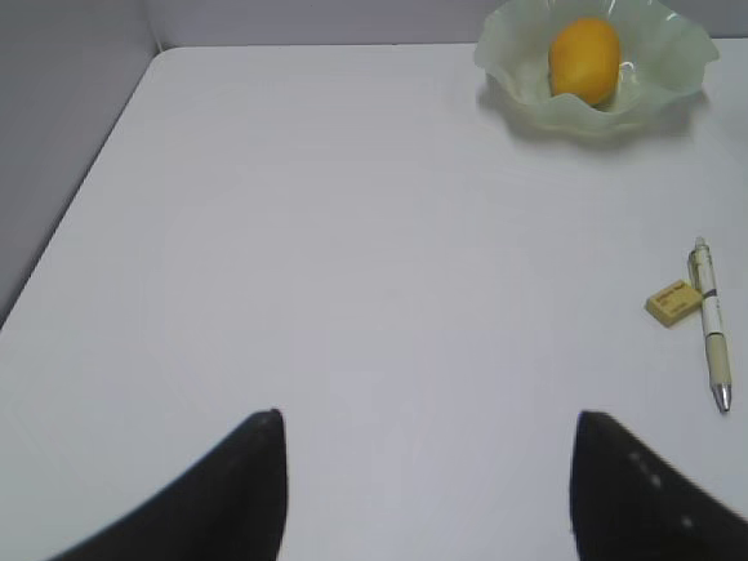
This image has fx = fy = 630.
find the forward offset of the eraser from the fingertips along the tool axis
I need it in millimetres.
297 mm.
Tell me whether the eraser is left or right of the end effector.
Right.
